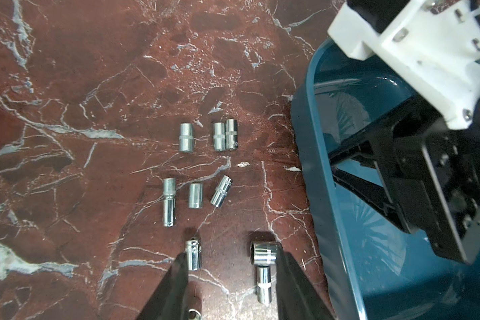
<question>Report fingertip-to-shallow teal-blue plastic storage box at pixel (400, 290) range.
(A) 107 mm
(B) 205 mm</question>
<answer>(B) 205 mm</answer>
